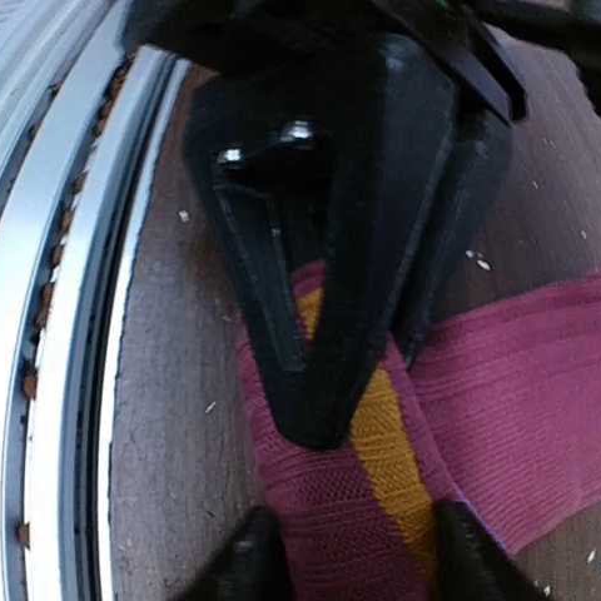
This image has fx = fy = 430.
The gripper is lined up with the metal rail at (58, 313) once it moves 9 centimeters to the left and 4 centimeters up.
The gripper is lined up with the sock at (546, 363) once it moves 6 centimeters to the right and 1 centimeter up.
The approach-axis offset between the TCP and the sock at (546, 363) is 5 centimeters.
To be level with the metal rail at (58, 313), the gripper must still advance 3 centimeters.
